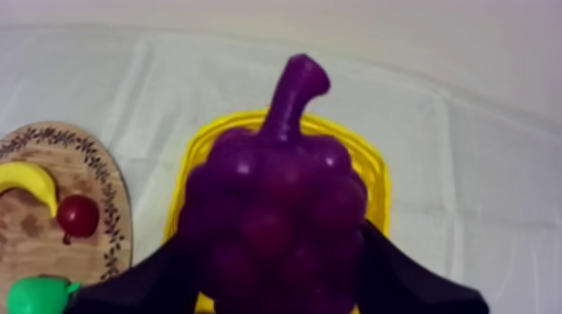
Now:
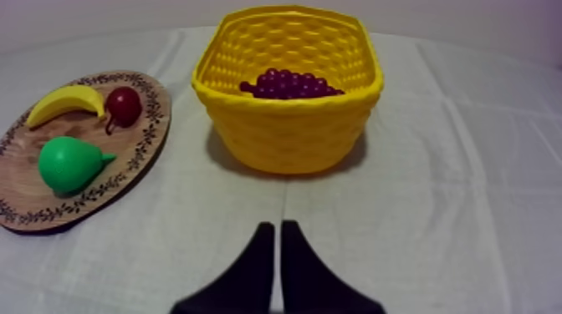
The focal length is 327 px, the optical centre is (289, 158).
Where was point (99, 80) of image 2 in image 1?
[47, 137]
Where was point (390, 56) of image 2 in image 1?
[414, 131]
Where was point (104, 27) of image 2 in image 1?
[55, 18]
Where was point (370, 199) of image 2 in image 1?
out of view
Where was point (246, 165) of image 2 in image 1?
out of view
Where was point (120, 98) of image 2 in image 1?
[72, 216]
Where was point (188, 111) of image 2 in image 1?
[152, 224]
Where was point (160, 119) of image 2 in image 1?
[121, 243]
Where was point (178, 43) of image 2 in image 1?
[143, 66]
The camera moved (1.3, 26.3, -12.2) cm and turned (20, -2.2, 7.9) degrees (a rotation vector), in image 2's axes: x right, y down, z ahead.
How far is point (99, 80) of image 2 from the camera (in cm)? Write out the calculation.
Same point in image 1: (47, 137)
Lens distortion: too large to triangulate
Estimated depth ≈ 45.5 cm
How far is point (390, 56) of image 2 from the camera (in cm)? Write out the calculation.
Same point in image 1: (414, 131)
Lens distortion: too large to triangulate
Estimated depth ≈ 53.0 cm
